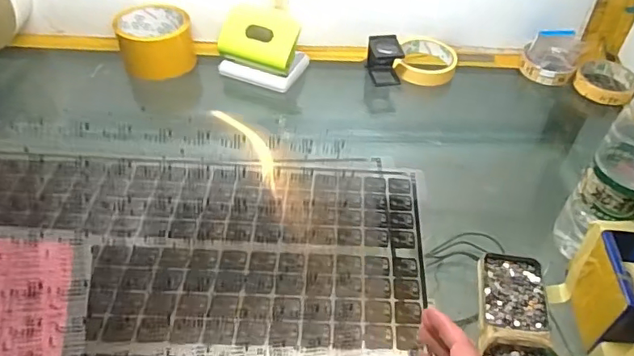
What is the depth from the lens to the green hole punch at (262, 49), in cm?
66.8
